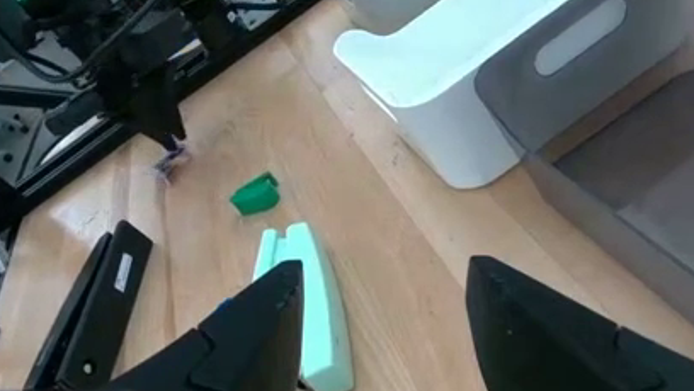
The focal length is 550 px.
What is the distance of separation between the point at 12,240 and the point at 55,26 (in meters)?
0.360

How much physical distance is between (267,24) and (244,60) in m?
0.055

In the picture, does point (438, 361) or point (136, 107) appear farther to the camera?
point (136, 107)

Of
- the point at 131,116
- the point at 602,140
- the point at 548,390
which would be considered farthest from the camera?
the point at 131,116

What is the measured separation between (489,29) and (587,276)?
0.230 meters

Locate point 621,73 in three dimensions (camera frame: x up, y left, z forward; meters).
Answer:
(0.072, -0.163, 0.329)

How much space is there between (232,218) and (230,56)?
307mm

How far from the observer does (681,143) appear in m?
0.298

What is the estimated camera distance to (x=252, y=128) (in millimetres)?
555

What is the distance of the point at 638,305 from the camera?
9.96 inches

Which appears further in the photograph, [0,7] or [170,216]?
[170,216]

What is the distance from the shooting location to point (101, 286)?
0.436 m

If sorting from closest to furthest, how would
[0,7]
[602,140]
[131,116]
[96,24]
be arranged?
[602,140] < [0,7] < [96,24] < [131,116]

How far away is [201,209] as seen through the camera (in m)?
0.500

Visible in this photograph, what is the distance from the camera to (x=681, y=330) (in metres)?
0.237

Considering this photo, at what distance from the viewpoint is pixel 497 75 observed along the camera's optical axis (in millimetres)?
294

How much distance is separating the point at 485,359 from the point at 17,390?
48.9cm

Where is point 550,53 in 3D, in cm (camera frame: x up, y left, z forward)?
(7.8, -11.2, 30.4)

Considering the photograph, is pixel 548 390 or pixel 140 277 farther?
pixel 140 277

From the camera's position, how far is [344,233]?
0.383m

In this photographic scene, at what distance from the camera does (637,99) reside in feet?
1.093

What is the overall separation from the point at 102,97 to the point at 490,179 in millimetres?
349

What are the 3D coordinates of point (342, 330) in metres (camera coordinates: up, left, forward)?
(-0.075, 0.003, 0.308)
